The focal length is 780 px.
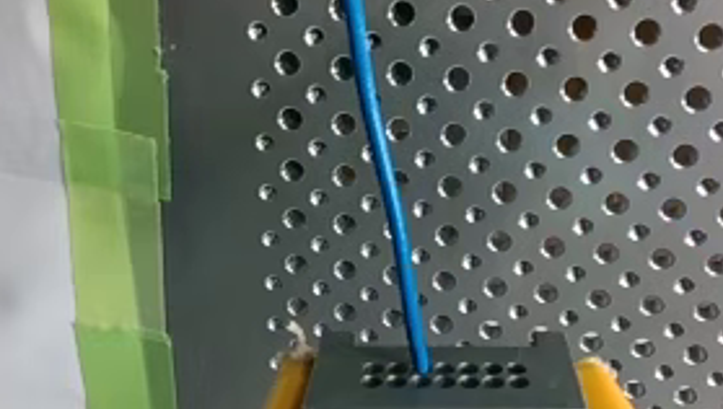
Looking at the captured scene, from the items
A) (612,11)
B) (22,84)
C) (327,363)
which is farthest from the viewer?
(22,84)

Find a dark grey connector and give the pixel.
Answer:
(447, 397)

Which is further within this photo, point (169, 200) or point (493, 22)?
point (169, 200)

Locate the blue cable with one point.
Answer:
(384, 151)

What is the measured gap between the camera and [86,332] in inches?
13.87

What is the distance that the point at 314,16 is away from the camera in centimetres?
27.3

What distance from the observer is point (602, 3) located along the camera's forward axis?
0.25 m

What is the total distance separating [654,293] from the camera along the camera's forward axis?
0.933 feet

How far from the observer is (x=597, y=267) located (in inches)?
11.24

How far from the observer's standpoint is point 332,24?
0.27 metres

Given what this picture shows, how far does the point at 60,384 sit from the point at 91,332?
1.52 inches

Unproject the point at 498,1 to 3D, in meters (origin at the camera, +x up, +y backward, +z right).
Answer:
(0.066, -0.257, 0.045)

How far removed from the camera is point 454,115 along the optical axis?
0.28 m

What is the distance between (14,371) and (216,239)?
13.2 centimetres

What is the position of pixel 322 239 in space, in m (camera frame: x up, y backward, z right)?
(-0.014, -0.309, -0.015)

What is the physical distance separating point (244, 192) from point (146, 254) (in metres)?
0.05

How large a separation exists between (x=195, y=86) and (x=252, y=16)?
0.04m

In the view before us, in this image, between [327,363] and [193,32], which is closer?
[327,363]

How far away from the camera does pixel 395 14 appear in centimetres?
26.9
